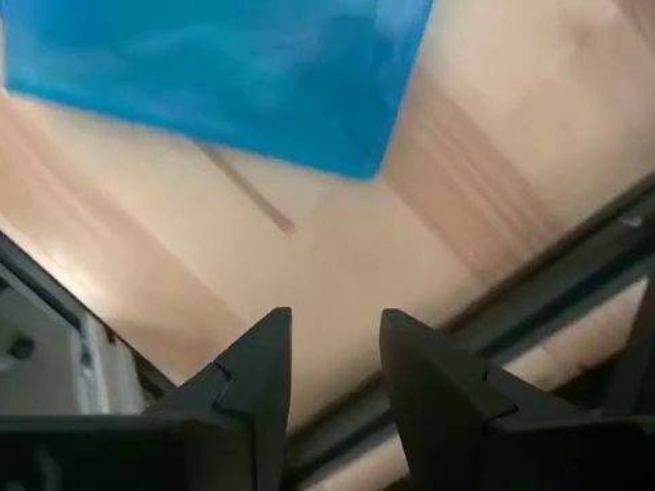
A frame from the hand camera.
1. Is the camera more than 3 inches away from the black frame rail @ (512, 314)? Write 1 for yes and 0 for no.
1
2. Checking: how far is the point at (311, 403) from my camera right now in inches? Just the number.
8.4
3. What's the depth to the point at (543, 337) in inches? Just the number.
6.8
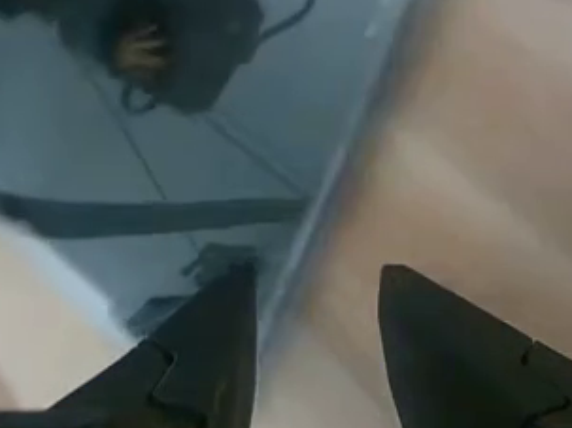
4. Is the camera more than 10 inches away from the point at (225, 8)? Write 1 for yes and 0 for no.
0
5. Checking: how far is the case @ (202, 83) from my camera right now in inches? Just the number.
5.7
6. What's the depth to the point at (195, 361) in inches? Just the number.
2.8
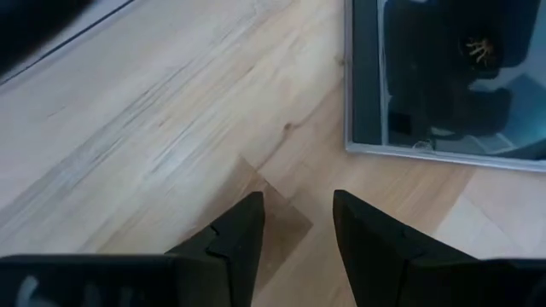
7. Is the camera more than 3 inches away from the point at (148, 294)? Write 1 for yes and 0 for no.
0
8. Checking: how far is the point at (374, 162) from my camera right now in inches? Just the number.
4.8
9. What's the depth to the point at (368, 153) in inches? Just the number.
4.8
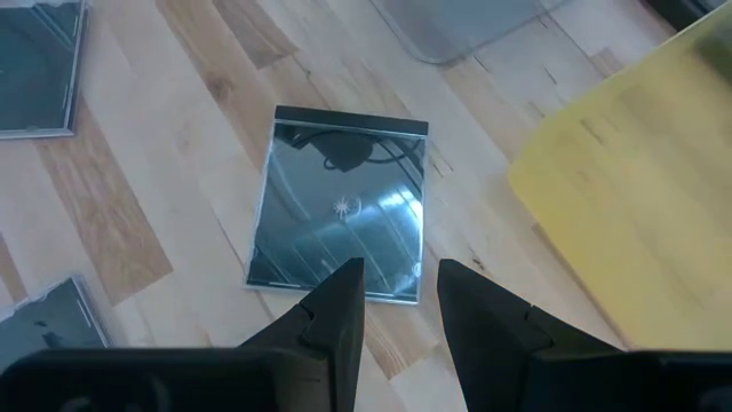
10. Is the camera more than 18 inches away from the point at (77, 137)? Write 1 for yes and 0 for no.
0
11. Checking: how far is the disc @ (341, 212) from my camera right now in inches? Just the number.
11.2
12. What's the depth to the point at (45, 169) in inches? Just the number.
11.0
